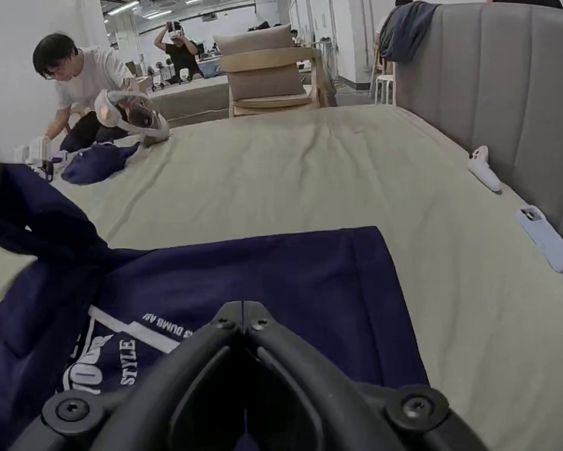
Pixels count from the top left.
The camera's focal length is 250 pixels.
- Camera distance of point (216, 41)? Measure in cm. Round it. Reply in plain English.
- The picture puts point (216, 41) at a depth of 101 centimeters.
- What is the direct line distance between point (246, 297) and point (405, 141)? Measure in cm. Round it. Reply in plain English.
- Point (246, 297) and point (405, 141) are 57 centimeters apart.
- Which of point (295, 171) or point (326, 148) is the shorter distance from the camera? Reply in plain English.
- In the depth comparison of point (295, 171) and point (326, 148), the closer one is point (295, 171).
